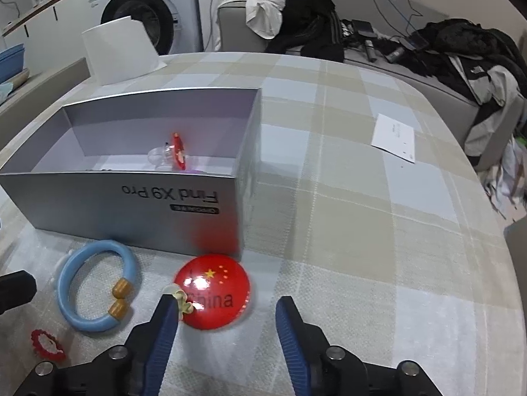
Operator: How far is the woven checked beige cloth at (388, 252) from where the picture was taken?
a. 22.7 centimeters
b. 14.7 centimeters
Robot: b.
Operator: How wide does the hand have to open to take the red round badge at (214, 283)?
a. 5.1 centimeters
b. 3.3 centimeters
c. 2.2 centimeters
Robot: b.
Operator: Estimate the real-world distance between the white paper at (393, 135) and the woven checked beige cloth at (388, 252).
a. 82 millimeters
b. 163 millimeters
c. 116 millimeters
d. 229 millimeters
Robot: b.
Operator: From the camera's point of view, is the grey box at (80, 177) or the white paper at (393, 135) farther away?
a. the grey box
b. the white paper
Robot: b.
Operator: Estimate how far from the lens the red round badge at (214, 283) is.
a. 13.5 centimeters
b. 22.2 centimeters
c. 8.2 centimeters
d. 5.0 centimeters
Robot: a.
